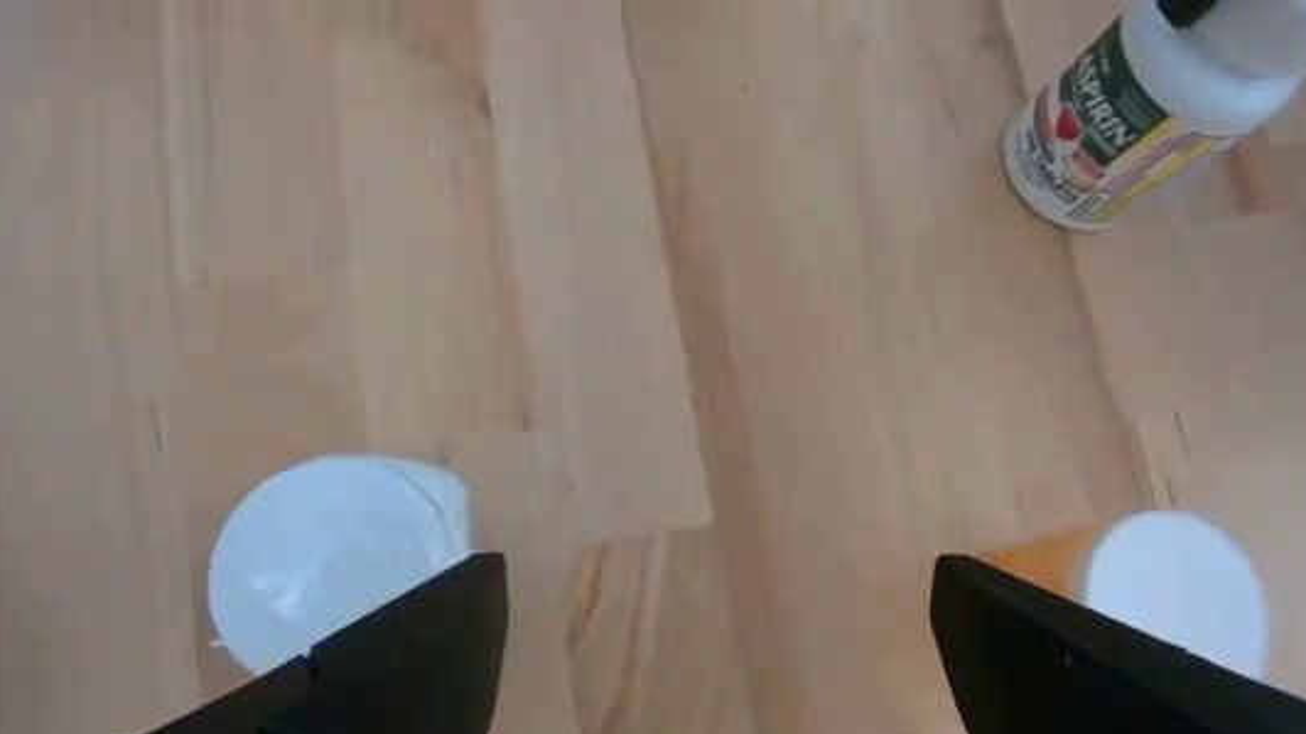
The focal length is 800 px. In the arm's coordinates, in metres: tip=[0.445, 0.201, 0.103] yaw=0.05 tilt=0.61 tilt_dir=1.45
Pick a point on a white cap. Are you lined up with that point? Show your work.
White cap: at (1169, 580)
Where the gripper would land if it went straight down: (648, 613)
Error right in the picture ≈ 0.107 m
Error up in the picture ≈ 0.006 m
Picture right, in the arm's axes = (cos(yaw), sin(yaw)) = (cos(0.05), sin(0.05)) = (0.999, 0.050)
Picture up, in the arm's axes = (-sin(yaw), cos(yaw)) = (-0.050, 0.999)
Move = error right × picture right + error up × picture up = 0.107 × (0.999, 0.050) + 0.006 × (-0.050, 0.999) = (0.107, 0.011) m
New position = tip + move = (0.445, 0.201) + (0.107, 0.011) = (0.552, 0.212) m
Length of the move = √(0.107² + 0.011²) = 0.108 m
Lined up (within 0.02 m)? 0.108 ≥ 0.02, so no
